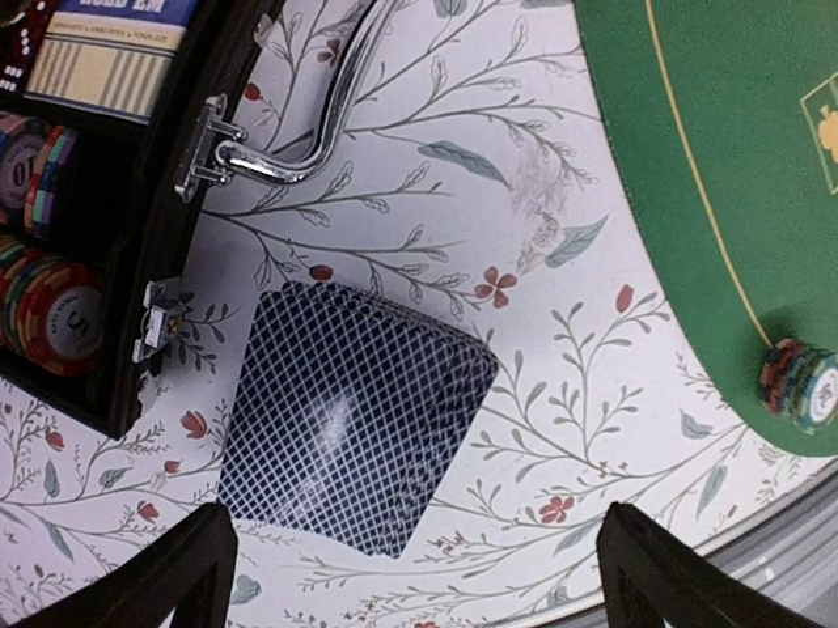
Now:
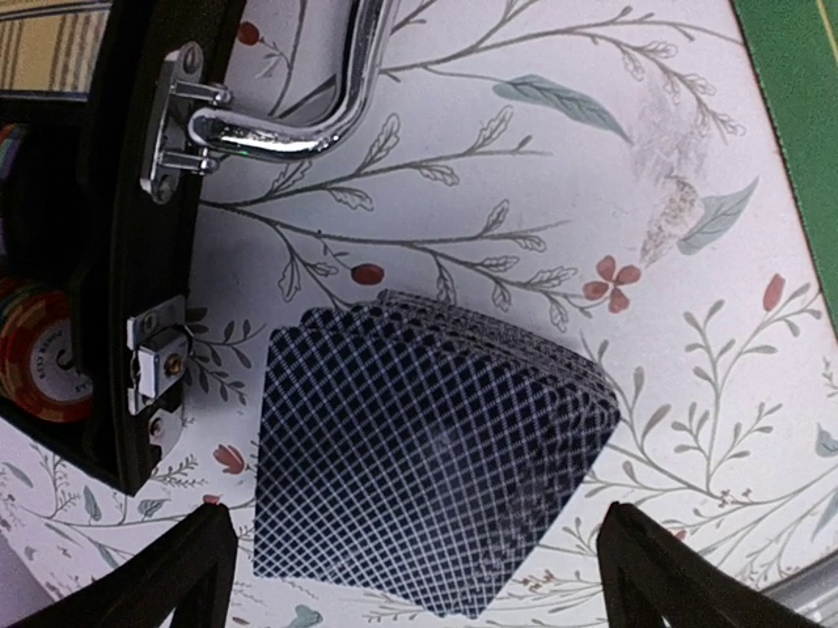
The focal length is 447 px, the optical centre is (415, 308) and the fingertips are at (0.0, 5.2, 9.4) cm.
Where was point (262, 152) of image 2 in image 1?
[261, 176]
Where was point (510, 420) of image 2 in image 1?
[420, 369]
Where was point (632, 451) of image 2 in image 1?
[518, 420]
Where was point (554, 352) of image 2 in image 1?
[452, 331]
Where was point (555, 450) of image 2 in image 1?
[453, 392]
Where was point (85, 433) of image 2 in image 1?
[92, 376]
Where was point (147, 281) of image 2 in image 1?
[162, 260]
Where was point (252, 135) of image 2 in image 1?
[258, 163]
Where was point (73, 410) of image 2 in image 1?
[72, 365]
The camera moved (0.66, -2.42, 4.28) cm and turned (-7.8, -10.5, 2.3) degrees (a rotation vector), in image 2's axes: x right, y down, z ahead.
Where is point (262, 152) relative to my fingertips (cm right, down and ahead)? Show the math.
Match in image 1: (261, 176)
Lens distortion: noticeable, but triangulation still works here
Corrected for the turn = (261, 176) rotated by (7.8, 10.5, -2.3) degrees = (337, 119)
Disparity in x = 337 - 262 = 75 px
Pixels from centre = 337 - 415 = -78 px
Depth = (focal length × move right - pixels from centre × move ahead) / disparity = (447 × 0.66 - (-78) × 4.28) / 75 = (295.02 - (-333.84)) / 75 = 628.86 / 75 = 8.4 cm
Right of the camera ≈ -3.1 cm
Down from the camera ≈ -3.2 cm
Offset = (right, down, depth) - fingertips = (-3.1, -3.2, 8.4) - (0.0, 5.2, 9.4) = (-3.1, -8.4, -1.0) cm
Between the fingers? no
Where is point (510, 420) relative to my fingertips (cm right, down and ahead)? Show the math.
Match in image 1: (420, 369)
Lens distortion: small
Corrected for the turn = (420, 369) rotated by (7.8, 10.5, -2.3) degrees = (504, 306)
Disparity in y = 306 - 420 = -114 px
Pixels from centre = 306 - 308 = -2 px
Depth = (focal length × move down - pixels from centre × move ahead) / disparity = (447 × (-2.42) - (-2) × 4.28) / (-114) = (-1081.74 - (-8.56)) / (-114) = -1073.18 / (-114) = 9.4 cm
Right of the camera ≈ 2.1 cm
Down from the camera ≈ 2.5 cm
Offset = (right, down, depth) - fingertips = (2.1, 2.5, 9.4) - (0.0, 5.2, 9.4) = (2.1, -2.7, 0.0) cm
Between the fingers? no
